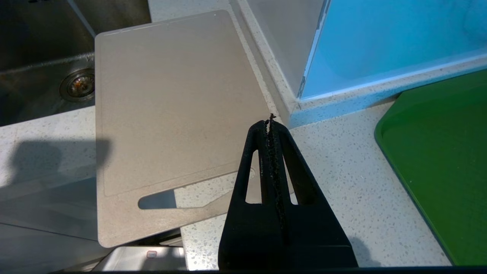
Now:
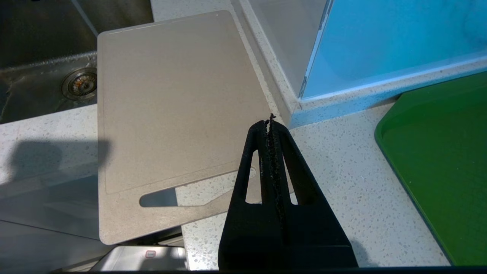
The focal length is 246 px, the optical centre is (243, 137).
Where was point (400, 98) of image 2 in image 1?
[400, 97]
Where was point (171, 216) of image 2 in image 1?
[169, 218]
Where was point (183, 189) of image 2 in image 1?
[182, 191]
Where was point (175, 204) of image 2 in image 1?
[174, 206]
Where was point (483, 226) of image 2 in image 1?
[484, 226]
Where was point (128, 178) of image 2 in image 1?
[127, 180]
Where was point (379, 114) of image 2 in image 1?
[379, 113]
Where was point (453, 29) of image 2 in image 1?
[453, 27]
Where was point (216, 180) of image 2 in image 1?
[215, 181]
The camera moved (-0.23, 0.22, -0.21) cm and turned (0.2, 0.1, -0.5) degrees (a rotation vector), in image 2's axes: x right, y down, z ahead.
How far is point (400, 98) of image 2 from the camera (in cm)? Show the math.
Match in image 1: (400, 97)
Lens distortion: small
With the camera's turn undone = (400, 97) rotated by (-0.2, -0.1, 0.5) degrees = (400, 99)
Shift in y = 99 - 98 = 1 px, too small to triangulate
Depth ≈ 35.6 cm
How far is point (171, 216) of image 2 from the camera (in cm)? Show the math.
Match in image 1: (169, 218)
Lens distortion: small
With the camera's turn undone = (169, 218) rotated by (-0.2, -0.1, 0.5) degrees = (168, 218)
Shift in x = 168 - 171 = -3 px, too small to triangulate
Depth ≈ 29.3 cm
